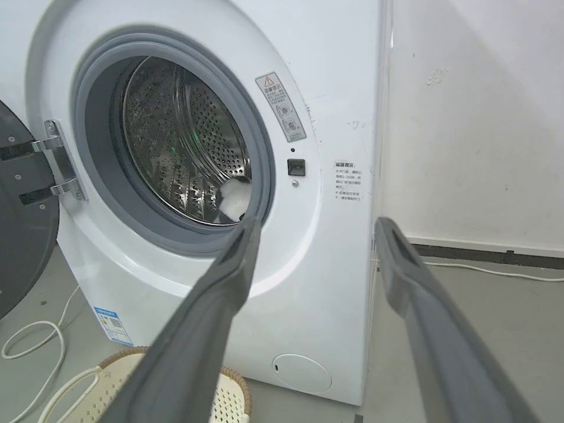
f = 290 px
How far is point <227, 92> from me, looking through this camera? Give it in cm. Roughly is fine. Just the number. 35
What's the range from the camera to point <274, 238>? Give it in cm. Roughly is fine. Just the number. 43
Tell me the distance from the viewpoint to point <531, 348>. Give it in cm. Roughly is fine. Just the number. 58
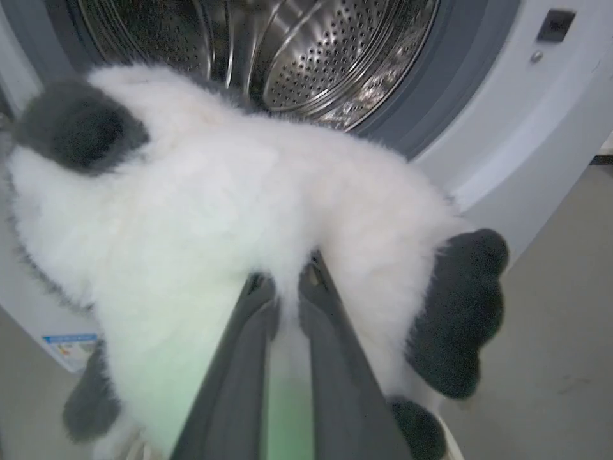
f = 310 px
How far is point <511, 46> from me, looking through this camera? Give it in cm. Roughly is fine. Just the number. 24
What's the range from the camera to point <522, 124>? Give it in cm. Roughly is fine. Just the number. 28
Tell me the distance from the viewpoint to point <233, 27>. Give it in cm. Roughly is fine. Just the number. 50
